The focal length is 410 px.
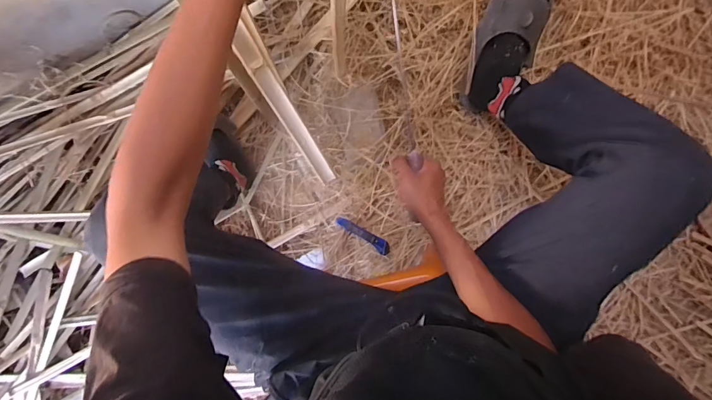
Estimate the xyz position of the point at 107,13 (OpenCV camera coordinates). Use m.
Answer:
(-0.525, -0.394, 0.867)

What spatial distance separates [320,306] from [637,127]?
48.1cm

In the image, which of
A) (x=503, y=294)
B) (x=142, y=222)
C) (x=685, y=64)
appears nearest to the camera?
(x=142, y=222)

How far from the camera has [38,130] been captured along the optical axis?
3.122 feet

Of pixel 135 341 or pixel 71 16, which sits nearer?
pixel 135 341

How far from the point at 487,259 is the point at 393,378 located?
0.309 m

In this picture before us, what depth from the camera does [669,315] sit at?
0.927 m

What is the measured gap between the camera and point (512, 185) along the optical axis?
3.019ft

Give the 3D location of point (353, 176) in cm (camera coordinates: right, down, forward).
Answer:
(-0.5, -5.2, 93.1)

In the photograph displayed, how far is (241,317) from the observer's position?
544mm

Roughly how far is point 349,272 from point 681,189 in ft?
2.191

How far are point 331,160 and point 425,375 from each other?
65.7 centimetres

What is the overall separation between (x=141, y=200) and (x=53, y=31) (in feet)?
2.466

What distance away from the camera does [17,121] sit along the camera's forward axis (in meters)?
0.934

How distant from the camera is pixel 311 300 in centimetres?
59.4

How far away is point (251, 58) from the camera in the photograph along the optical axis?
679mm

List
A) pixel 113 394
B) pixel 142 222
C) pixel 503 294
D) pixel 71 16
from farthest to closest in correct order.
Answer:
1. pixel 71 16
2. pixel 503 294
3. pixel 142 222
4. pixel 113 394

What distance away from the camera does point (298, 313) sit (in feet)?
1.910

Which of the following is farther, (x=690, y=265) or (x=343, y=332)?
(x=690, y=265)

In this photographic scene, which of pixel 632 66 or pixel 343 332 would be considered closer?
pixel 343 332

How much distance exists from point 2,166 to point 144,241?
89.3 cm

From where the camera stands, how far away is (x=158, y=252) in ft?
1.102

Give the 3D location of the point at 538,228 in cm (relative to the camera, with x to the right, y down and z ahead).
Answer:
(25.0, 3.8, 56.1)
